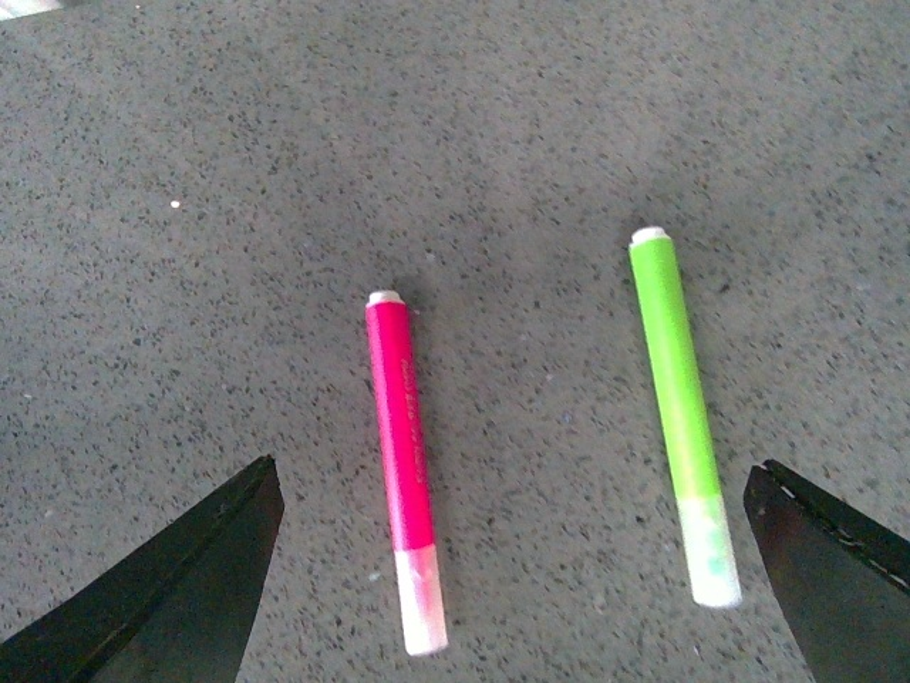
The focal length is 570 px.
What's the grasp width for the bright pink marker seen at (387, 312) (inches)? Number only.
0.6
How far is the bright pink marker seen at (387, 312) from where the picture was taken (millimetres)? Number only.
216
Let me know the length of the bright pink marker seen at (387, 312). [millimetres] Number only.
131
